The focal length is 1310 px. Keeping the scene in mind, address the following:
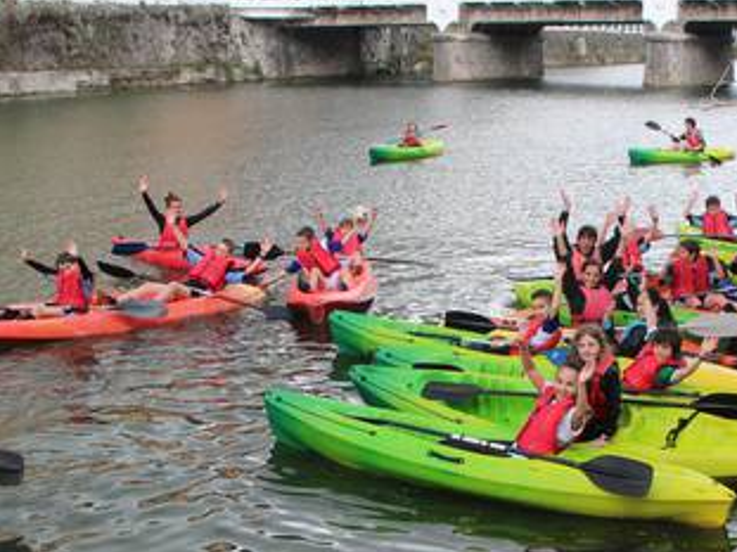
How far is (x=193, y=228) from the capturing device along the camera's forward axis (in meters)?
24.2

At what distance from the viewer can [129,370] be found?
47.7 feet

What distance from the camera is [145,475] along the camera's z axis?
11262mm

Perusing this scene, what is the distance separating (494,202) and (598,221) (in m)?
2.66

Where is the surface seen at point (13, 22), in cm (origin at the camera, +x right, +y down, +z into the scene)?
(-1350, -962, 5145)

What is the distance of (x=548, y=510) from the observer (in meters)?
10.1

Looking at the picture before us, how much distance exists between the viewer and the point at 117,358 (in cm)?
1502

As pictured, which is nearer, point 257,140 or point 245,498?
point 245,498

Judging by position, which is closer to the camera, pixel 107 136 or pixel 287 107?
pixel 107 136

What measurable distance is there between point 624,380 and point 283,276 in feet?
25.9

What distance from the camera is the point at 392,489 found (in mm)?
10793

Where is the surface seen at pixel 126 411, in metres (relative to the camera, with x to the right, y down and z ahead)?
(-2.39, 1.34, 13.07)

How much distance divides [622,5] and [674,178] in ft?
102

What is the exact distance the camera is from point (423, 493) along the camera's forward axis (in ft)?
35.0

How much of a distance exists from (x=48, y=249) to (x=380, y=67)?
53.8 meters

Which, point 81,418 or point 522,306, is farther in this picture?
point 522,306

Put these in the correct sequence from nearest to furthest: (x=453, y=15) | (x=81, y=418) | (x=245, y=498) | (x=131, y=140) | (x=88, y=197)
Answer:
(x=245, y=498), (x=81, y=418), (x=88, y=197), (x=131, y=140), (x=453, y=15)

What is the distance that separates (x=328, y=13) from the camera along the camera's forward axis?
2579 inches

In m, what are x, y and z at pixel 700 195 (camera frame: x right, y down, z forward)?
(7.43, -1.81, 29.03)

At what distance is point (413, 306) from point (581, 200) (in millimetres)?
10729

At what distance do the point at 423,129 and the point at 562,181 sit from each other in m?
12.8

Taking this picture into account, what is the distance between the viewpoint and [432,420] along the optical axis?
11.4m

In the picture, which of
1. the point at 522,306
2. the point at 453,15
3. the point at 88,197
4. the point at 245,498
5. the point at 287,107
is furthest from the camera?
the point at 453,15
